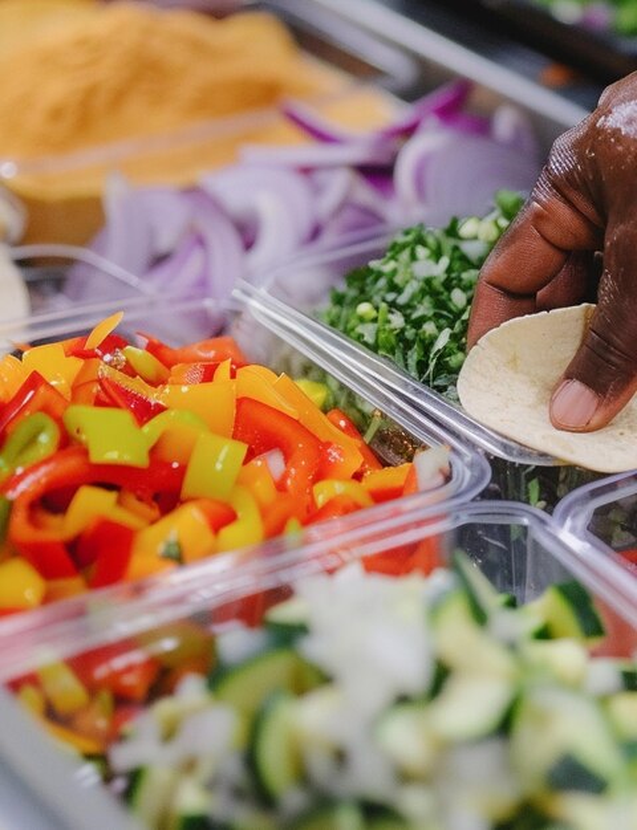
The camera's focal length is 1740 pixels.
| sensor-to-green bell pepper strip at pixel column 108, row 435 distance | 0.561 meters |
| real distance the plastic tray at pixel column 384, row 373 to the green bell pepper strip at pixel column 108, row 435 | 0.129 meters |
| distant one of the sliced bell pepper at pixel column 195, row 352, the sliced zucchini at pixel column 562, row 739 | the sliced bell pepper |
